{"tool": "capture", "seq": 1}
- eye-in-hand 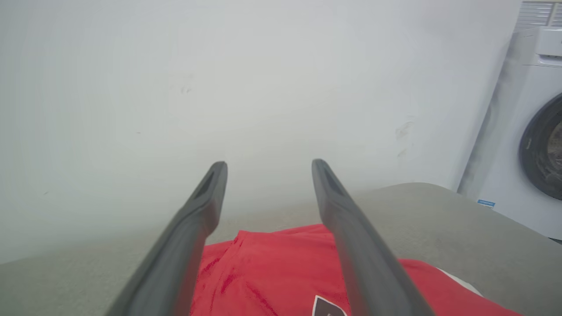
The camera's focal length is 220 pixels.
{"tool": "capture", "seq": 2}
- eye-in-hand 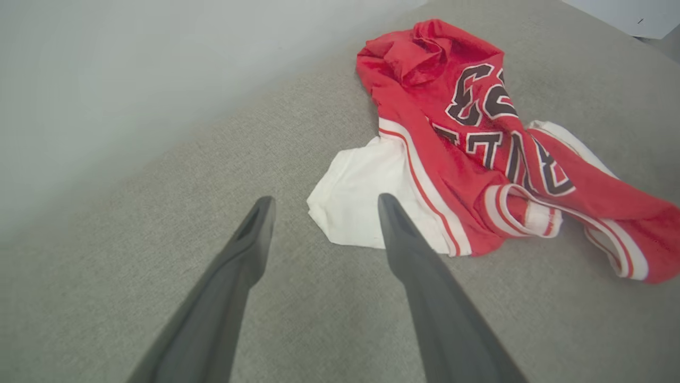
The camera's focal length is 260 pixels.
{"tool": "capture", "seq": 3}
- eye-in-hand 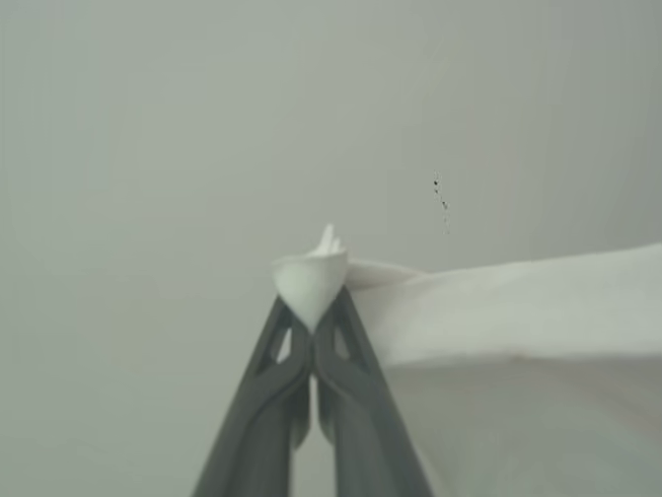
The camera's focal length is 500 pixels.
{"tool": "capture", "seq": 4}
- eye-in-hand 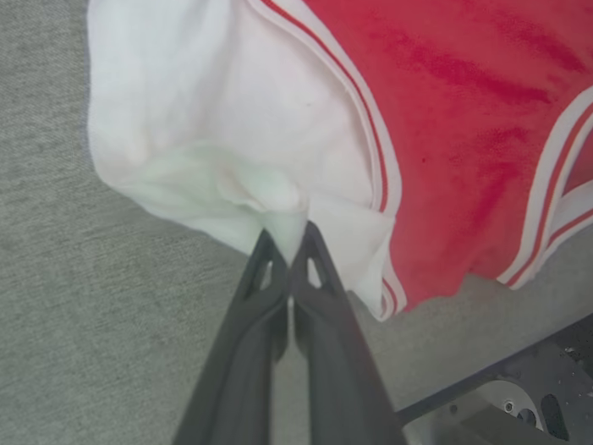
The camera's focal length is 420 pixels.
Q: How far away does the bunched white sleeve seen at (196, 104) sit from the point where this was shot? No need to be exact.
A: around 14 cm
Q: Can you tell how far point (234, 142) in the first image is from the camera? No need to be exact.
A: around 56 cm
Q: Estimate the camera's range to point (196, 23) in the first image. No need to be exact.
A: around 45 cm
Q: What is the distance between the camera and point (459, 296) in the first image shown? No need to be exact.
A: around 24 cm
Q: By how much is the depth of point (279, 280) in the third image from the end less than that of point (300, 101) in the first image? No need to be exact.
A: 39 cm
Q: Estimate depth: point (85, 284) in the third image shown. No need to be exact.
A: around 55 cm
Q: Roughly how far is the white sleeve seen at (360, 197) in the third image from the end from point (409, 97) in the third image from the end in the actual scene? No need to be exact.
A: around 12 cm
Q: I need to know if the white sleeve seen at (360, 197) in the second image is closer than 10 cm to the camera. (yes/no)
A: no
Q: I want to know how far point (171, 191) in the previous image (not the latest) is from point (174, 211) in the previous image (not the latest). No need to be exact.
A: around 2 cm
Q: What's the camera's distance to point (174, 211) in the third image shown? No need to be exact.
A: around 57 cm
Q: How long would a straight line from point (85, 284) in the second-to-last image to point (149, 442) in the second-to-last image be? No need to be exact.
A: around 19 cm
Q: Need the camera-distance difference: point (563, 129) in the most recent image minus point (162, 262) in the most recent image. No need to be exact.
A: around 3 cm
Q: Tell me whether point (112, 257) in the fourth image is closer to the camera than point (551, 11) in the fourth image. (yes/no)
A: yes
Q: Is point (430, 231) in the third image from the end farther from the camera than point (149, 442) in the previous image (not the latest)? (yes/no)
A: no
